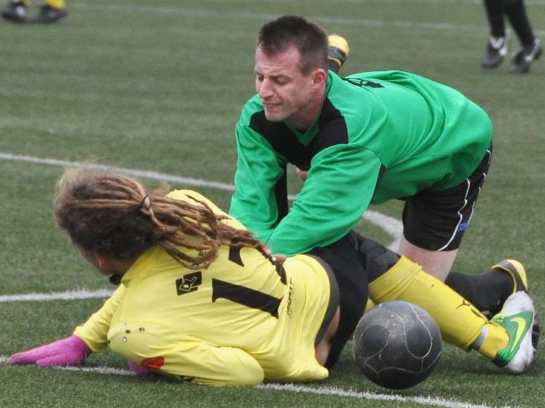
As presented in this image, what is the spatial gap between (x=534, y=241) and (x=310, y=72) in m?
4.48

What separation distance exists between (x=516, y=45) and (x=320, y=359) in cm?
2268

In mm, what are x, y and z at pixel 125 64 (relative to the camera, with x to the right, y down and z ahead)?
(-1501, -1433, 27475)

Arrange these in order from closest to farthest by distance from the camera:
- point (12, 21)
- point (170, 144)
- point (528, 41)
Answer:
point (170, 144) → point (528, 41) → point (12, 21)

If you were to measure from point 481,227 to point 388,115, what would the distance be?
4.79 meters

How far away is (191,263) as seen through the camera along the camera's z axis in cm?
887

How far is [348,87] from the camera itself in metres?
10.3

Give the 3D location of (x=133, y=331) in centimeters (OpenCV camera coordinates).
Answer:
(-46, 42, 888)

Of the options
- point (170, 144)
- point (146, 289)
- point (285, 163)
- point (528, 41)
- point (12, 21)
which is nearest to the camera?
point (146, 289)

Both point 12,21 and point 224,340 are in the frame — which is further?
point 12,21

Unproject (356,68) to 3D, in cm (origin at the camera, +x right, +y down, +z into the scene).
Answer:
(83, -135, 2672)

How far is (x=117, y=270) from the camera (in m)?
9.07

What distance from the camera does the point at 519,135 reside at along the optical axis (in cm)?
2040

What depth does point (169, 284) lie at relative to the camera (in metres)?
8.97

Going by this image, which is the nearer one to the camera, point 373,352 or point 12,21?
point 373,352

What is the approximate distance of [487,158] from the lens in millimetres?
11349

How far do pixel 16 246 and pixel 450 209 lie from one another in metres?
2.95

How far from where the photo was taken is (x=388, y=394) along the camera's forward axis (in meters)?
9.12

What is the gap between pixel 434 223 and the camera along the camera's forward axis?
37.5 ft

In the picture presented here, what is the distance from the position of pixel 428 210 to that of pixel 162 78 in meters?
14.3

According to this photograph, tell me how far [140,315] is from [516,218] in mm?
6573

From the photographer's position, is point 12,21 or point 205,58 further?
point 12,21

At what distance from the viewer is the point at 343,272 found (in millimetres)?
9819
